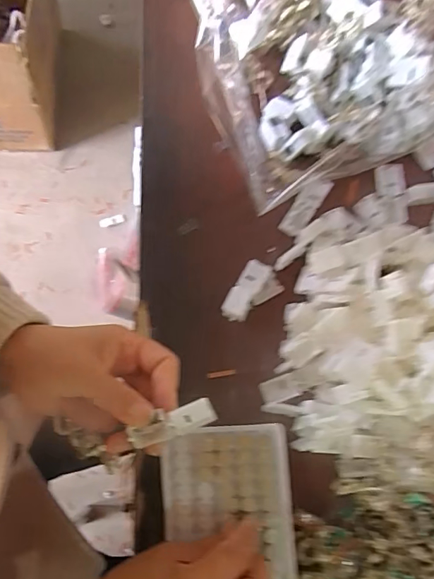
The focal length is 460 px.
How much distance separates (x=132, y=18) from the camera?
1.339m

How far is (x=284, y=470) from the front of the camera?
0.354m

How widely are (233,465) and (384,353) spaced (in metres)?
0.140

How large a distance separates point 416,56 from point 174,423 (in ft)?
1.161

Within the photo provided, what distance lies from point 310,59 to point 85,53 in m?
1.115

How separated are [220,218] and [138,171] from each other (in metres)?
0.552

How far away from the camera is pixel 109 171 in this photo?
1203mm

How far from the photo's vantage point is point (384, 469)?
353 mm

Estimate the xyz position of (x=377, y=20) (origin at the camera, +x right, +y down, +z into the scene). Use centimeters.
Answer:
(12.2, -21.2, 43.7)

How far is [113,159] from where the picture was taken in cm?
121.3

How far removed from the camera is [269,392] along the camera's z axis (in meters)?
0.387

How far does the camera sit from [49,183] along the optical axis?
1.181 meters

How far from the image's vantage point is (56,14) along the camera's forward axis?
4.211 ft

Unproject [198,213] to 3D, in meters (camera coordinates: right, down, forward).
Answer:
(-0.022, -0.062, 0.425)

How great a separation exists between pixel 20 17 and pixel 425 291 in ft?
3.463

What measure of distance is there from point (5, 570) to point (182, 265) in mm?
326

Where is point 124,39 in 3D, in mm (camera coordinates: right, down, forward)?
(-272, -659, 1340)

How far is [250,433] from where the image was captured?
0.358 m
